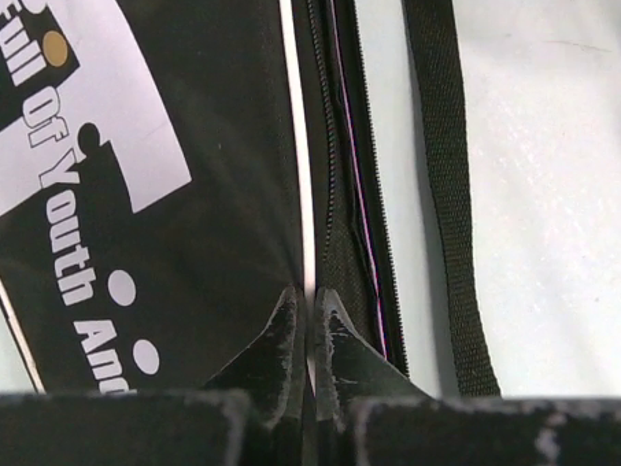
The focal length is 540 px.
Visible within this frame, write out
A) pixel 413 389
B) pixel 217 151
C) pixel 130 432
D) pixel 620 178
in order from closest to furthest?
pixel 130 432 < pixel 413 389 < pixel 217 151 < pixel 620 178

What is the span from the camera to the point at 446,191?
20.0cm

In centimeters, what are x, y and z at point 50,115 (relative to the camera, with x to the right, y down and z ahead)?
(-9.3, -4.2, 19.1)

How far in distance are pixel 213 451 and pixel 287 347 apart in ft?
0.23

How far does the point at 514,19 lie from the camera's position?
0.20 metres

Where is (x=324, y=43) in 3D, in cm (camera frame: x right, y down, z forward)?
(0.5, -6.9, 19.3)

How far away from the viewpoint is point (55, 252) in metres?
0.19

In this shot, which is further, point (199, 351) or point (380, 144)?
point (380, 144)

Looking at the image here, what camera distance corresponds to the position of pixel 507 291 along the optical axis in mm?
201

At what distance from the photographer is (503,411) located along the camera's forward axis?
33 mm

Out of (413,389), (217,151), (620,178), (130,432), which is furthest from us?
(620,178)

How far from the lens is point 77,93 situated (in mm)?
187

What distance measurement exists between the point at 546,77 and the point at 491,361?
10.9cm

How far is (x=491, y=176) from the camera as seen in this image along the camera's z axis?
0.658 feet

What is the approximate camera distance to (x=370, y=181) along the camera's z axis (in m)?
0.20

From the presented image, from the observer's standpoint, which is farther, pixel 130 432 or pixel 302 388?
pixel 302 388

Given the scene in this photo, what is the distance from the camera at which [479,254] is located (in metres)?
0.20

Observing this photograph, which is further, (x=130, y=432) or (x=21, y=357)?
(x=21, y=357)

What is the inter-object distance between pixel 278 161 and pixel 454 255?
0.08m

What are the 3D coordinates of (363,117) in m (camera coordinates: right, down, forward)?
(0.020, -0.043, 0.198)

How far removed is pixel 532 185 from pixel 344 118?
0.07 meters

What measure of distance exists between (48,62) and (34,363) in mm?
112

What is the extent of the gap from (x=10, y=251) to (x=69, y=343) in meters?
0.04
